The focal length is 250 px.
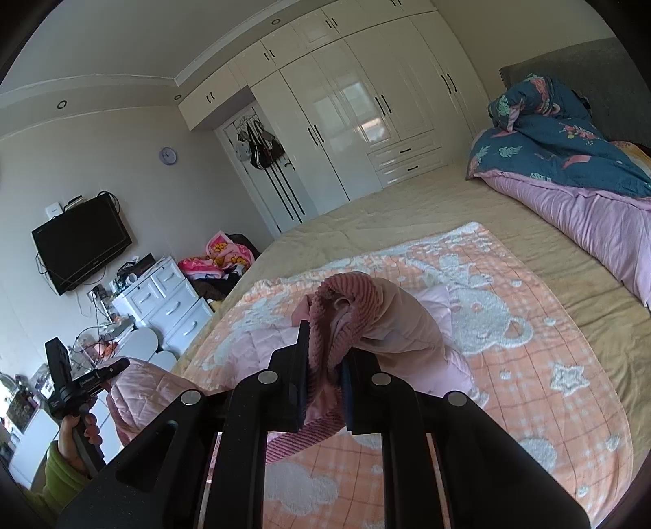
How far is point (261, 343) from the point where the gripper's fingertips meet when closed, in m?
0.494

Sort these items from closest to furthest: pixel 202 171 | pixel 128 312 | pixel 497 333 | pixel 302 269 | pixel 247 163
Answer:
pixel 497 333 → pixel 302 269 → pixel 128 312 → pixel 202 171 → pixel 247 163

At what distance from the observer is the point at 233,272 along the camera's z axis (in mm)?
2140

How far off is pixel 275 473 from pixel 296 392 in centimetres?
35.5

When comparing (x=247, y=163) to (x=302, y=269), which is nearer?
(x=302, y=269)

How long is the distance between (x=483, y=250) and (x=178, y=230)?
97.95 inches

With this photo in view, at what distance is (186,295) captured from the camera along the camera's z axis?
169.4 centimetres

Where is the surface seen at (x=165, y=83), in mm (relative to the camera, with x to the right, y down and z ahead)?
(-1813, -2114, 1830)

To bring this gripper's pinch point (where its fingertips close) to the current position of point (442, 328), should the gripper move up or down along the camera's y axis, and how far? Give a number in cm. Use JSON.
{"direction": "down", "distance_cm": 6.8}

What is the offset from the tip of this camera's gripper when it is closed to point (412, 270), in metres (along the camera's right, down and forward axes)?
(0.248, -0.029, 0.539)

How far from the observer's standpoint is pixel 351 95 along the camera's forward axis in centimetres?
216.0

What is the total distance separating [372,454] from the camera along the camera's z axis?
10.46 inches

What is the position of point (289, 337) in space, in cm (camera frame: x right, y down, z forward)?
(-7.7, 15.6, 54.3)

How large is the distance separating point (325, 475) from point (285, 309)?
592mm

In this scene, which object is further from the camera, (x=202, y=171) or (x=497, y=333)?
(x=202, y=171)

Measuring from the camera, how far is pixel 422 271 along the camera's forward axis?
635 millimetres

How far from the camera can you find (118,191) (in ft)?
5.158

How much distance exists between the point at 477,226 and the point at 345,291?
75.8cm

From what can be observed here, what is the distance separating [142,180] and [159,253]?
0.770 metres

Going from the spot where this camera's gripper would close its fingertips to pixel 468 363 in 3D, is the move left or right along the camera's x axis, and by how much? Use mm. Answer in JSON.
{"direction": "right", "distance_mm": 239}

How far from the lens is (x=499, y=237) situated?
0.592 m

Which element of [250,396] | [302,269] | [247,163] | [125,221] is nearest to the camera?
[250,396]

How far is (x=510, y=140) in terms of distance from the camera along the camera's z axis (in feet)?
2.519

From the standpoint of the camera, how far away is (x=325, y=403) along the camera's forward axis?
0.311ft

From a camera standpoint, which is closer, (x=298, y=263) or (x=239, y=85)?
(x=298, y=263)

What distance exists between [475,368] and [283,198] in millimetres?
3451

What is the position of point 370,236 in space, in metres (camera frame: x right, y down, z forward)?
(0.203, -0.135, 1.057)
